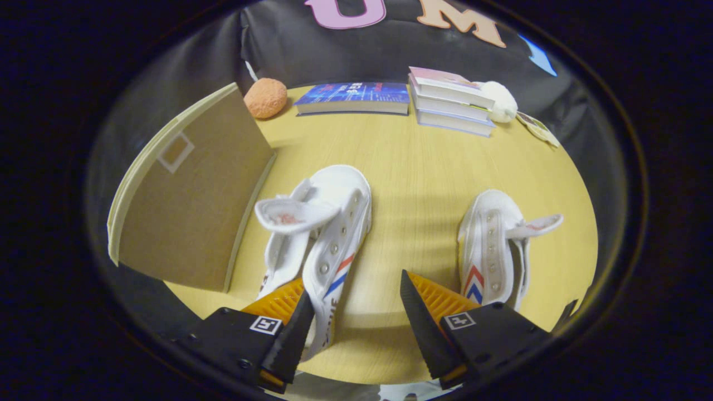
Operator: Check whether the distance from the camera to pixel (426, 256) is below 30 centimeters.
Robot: yes
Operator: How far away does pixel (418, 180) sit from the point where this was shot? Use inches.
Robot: roughly 9.3 inches
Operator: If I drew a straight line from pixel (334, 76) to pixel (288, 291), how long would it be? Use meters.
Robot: roughly 0.814 meters
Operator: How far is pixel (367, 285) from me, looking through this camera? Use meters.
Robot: roughly 0.173 meters
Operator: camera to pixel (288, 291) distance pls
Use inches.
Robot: roughly 4.3 inches
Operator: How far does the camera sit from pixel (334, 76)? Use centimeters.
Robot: roughly 55.3 centimeters
